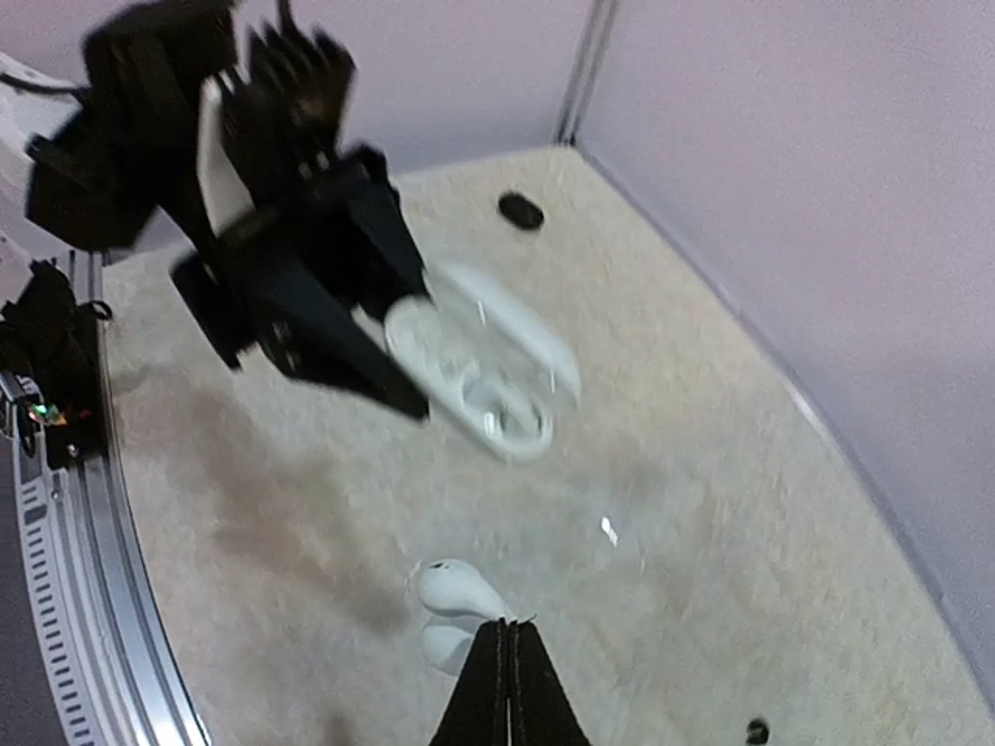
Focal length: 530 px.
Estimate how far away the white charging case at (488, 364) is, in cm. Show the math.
Real size ~ 6.3 cm
Edge pixels: (407, 298), (553, 417)
Size in pixels = sqrt((553 - 407)**2 + (417 - 298)**2) = 188 px
Depth = focal length * real size / size in pixels = 530 * 6.3 / 188 = 17.8 cm
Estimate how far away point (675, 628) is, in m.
0.410
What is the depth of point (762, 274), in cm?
61.4
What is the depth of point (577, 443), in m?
0.500
